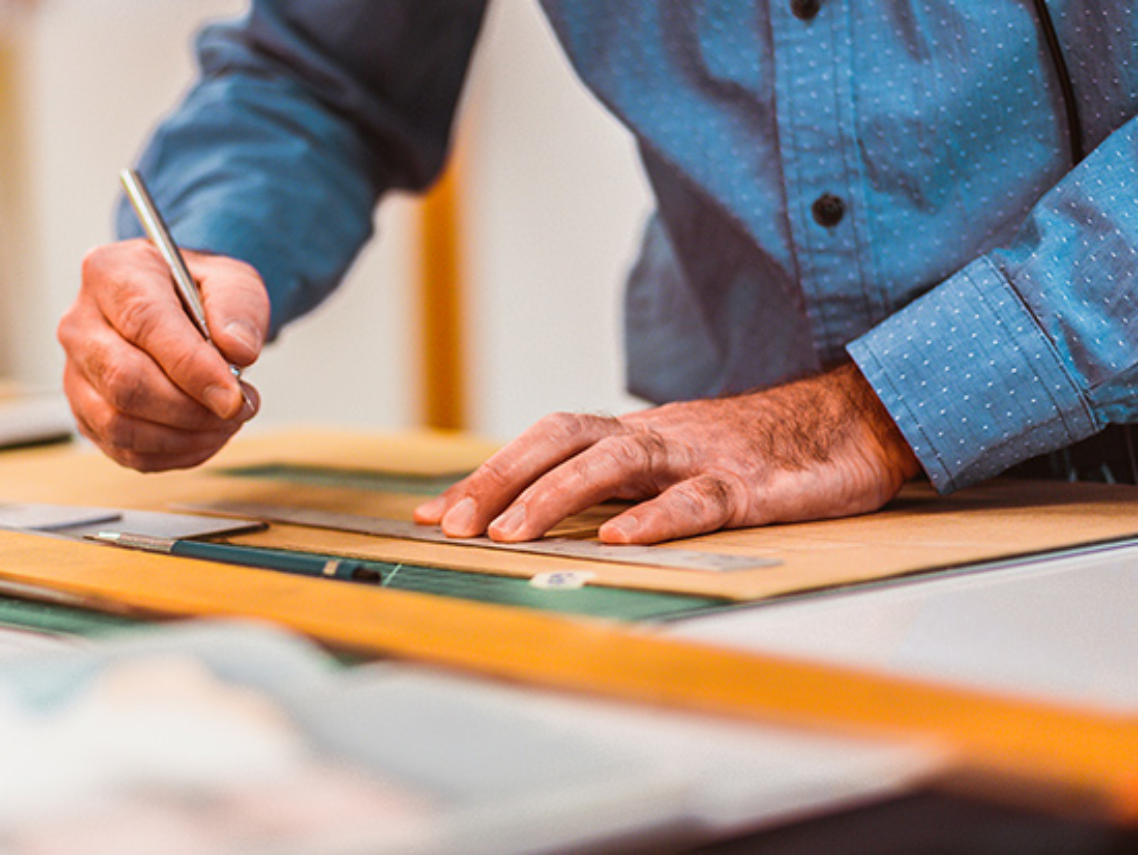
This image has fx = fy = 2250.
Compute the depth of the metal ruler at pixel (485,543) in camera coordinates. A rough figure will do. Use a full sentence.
The camera sees the metal ruler at pixel (485,543) at a depth of 80 centimetres.
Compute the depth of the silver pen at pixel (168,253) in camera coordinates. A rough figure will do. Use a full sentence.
The camera sees the silver pen at pixel (168,253) at a depth of 94 centimetres.
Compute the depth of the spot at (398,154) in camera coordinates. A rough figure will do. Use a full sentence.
The camera sees the spot at (398,154) at a depth of 125 centimetres.
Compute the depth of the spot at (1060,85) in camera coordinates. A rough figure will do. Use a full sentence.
The camera sees the spot at (1060,85) at a depth of 92 centimetres.
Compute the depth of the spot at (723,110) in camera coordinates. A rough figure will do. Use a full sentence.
The camera sees the spot at (723,110) at a depth of 100 centimetres.
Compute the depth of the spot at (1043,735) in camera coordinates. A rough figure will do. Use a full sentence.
The camera sees the spot at (1043,735) at a depth of 55 centimetres.
